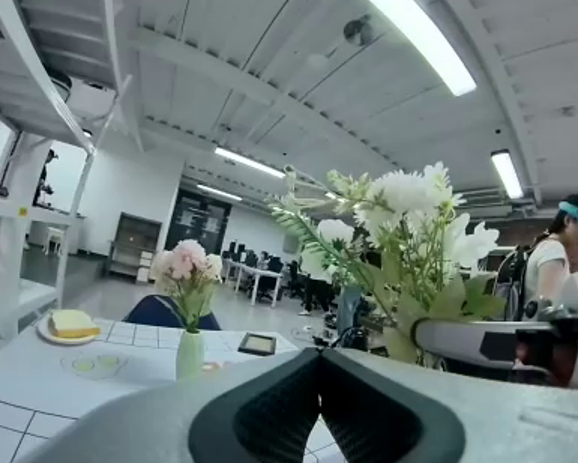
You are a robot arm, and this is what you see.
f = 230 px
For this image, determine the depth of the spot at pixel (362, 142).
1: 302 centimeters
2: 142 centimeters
1
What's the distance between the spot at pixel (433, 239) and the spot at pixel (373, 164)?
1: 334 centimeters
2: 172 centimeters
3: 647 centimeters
1
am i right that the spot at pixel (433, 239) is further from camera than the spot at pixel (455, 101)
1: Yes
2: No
2
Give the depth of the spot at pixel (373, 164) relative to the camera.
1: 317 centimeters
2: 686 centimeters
1
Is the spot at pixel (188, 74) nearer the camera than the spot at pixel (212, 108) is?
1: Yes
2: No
1
